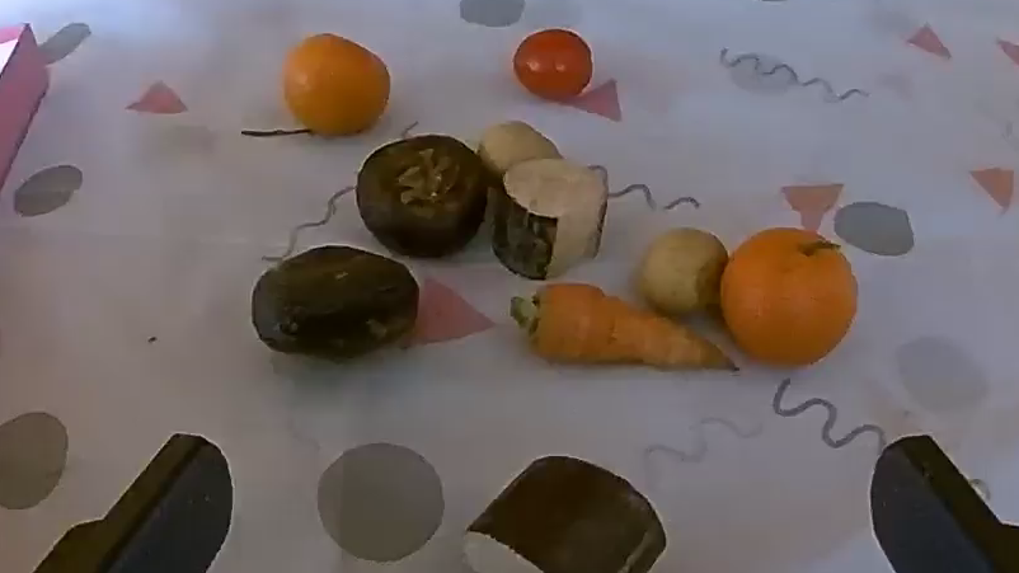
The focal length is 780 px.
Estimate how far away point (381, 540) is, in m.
0.170
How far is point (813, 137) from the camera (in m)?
0.299
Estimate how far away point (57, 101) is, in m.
0.296
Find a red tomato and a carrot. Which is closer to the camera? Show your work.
Red tomato: at (555, 62), depth ~ 30.1 cm
Carrot: at (569, 320), depth ~ 20.8 cm
Compare the depths: 20.8 < 30.1
Closer to the camera: carrot
